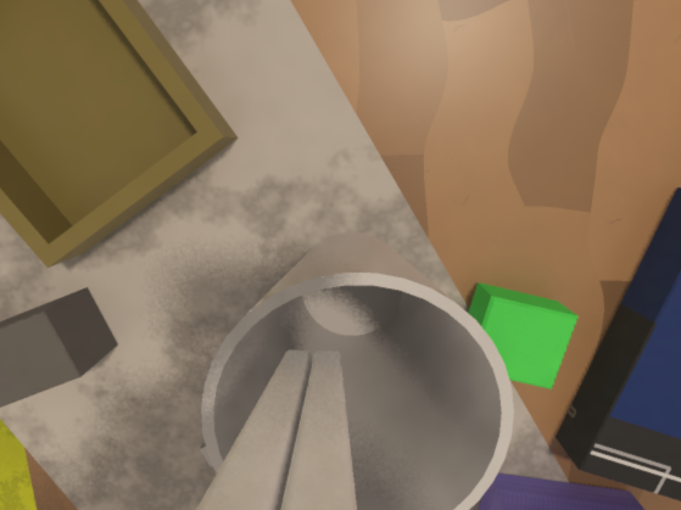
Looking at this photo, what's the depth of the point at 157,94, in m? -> Depth: 0.194 metres.
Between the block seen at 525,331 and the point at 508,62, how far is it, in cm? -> Roughly 11.9 centimetres.
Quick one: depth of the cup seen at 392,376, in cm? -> Close to 17.9 centimetres.
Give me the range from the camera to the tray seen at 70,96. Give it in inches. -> Maybe 7.7 inches.
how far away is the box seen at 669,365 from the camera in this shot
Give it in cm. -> Roughly 19.8 centimetres.
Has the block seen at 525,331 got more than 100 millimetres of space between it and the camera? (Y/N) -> Y
